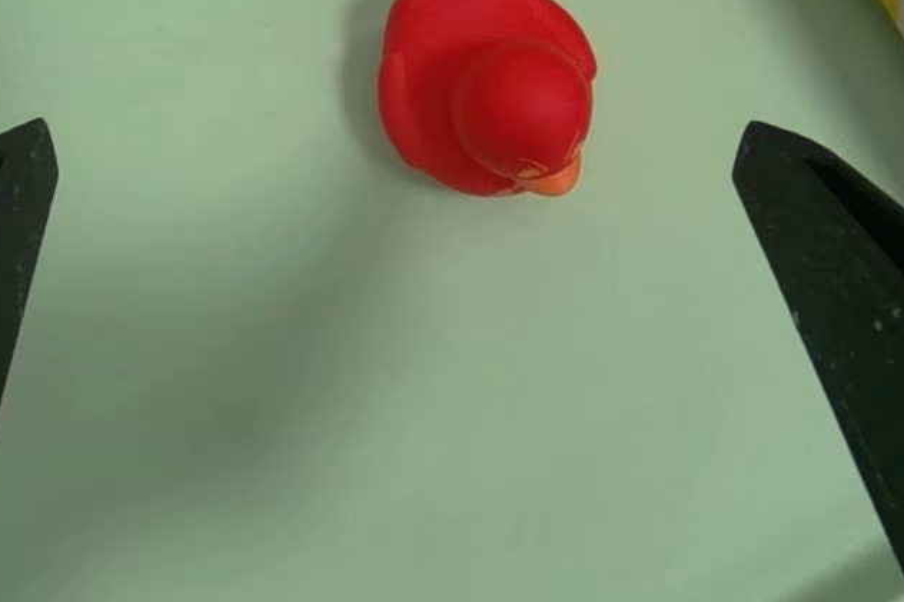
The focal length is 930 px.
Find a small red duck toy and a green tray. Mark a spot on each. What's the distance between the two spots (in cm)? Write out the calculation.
Small red duck toy: pixel (489, 59), depth ≈ 17.7 cm
Green tray: pixel (419, 423), depth ≈ 20.9 cm
Offset across the image ≈ 7.9 cm
Depth offset = 20.9 − 17.7 = 3.2 cm
Straight-line distance = √(offset across the image² + depth offset²) = √(7.9² + 3.2²) = 8.5 cm
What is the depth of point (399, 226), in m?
0.212
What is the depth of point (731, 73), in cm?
21.3
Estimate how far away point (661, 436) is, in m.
0.207
